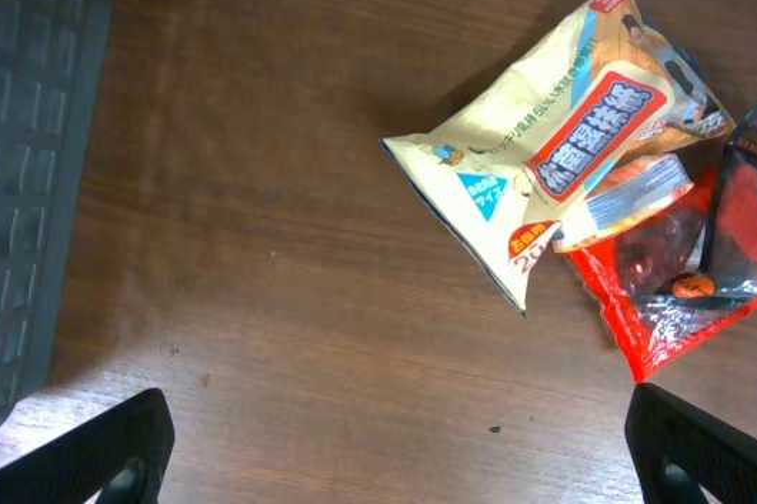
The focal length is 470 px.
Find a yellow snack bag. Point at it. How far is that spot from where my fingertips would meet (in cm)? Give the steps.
Where the fingertips would meet: pixel (398, 412), depth ≈ 9.5 cm
Yellow snack bag: pixel (603, 102), depth ≈ 28.0 cm
Forward = object depth - fingertip depth = 28.0 - 9.5 = 18.5 cm
Right of the fingertips ≈ 12.3 cm
Down from the fingertips ≈ -12.3 cm
Straight-line distance = √(forward² + right² + down²) = √(18.5² + 12.3² + (-12.3)²) = 25.4 cm
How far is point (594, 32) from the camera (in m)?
0.291
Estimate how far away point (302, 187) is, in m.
0.332
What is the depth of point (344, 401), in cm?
34.0
